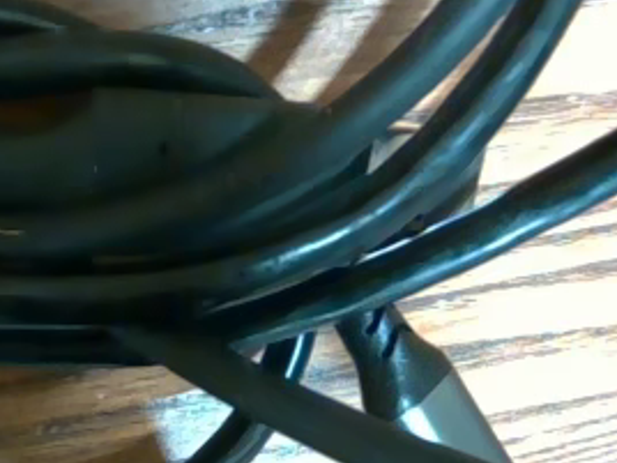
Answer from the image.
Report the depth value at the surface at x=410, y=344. 8.9 cm.
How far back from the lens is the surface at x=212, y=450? 8.4 cm.
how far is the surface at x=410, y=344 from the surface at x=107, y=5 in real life 5.0 cm.
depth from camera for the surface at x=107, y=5 7.1 cm.
